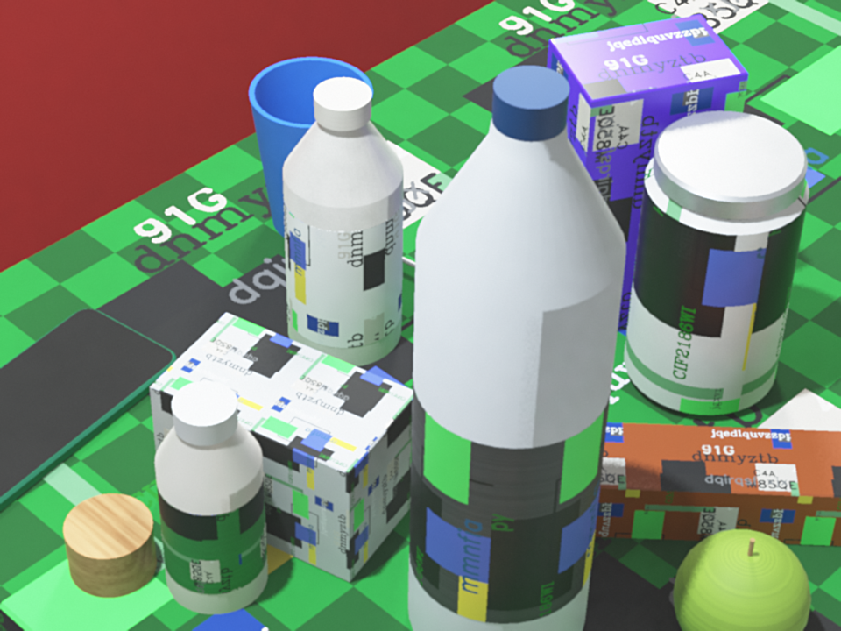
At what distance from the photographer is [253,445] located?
93.2cm

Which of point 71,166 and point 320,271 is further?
point 71,166

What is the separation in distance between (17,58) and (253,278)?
1.103 feet

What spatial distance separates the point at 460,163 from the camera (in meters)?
1.256

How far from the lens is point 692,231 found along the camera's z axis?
39.35 inches

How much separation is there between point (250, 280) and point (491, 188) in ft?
1.320

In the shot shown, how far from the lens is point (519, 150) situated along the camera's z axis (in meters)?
0.775

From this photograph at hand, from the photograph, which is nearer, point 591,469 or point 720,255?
point 591,469

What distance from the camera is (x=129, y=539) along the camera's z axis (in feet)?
3.175

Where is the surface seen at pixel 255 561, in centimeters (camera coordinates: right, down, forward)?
(-8.1, 12.0, 96.1)

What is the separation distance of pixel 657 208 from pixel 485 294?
0.243m

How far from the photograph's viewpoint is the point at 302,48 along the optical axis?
1.622 metres

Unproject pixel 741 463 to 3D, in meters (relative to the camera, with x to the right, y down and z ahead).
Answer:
(0.164, 0.075, 1.004)

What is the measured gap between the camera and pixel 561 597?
91.9 cm

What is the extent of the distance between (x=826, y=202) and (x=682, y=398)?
0.747 feet

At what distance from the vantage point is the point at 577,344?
812mm

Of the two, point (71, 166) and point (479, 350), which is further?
point (71, 166)

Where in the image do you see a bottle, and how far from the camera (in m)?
(512, 374), 0.814 m
